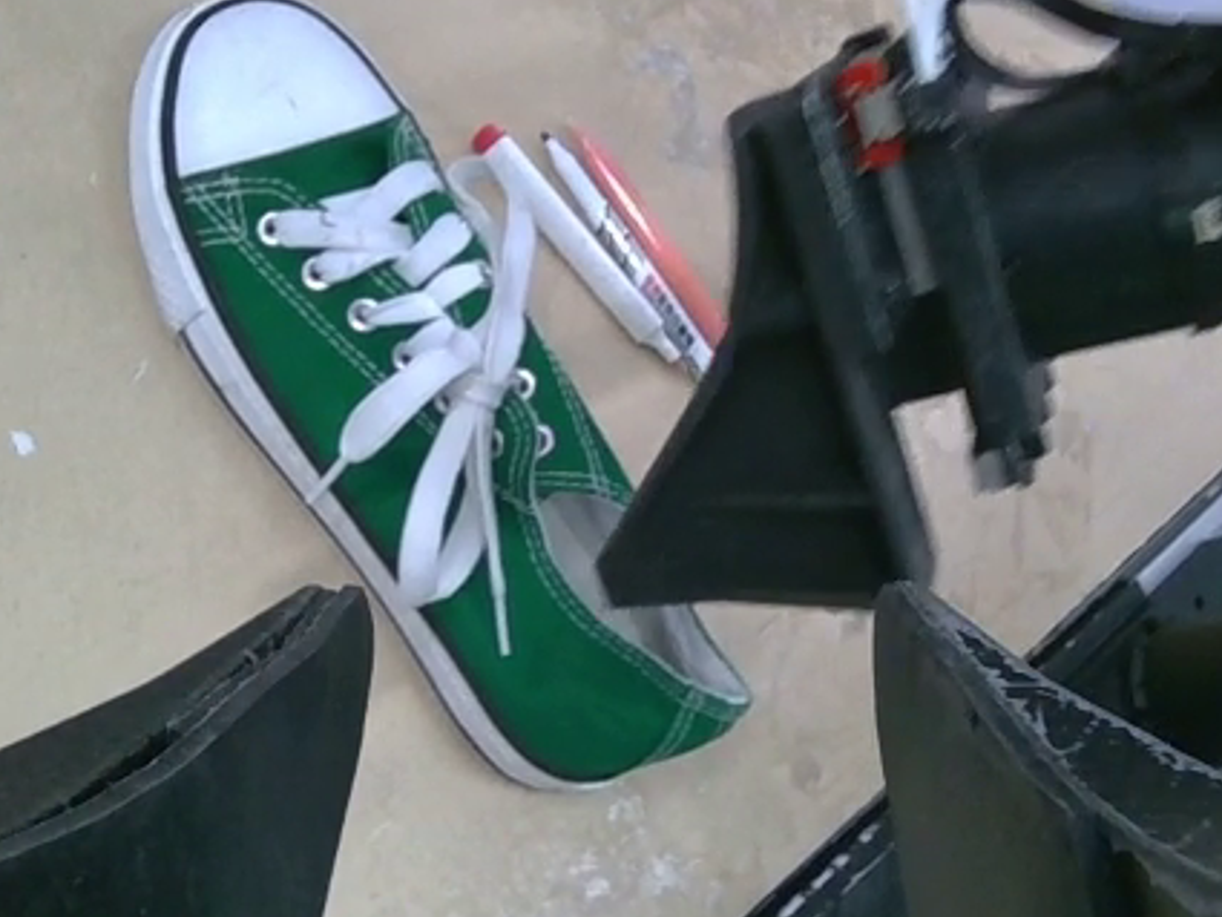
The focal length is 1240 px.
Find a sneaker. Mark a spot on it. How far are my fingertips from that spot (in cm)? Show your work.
Where the fingertips would meet: pixel (617, 612), depth ≈ 14.8 cm
Sneaker: pixel (337, 297), depth ≈ 34.5 cm
Ahead = object depth - fingertip depth = 34.5 - 14.8 = 19.7 cm
Right of the fingertips ≈ -8.8 cm
Down from the fingertips ≈ -5.4 cm
Distance = √(ahead² + right² + down²) = √(19.7² + (-8.8)² + (-5.4)²) = 22.2 cm
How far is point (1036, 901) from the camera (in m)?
0.083
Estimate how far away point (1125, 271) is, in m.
0.243
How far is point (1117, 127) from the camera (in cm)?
23.9
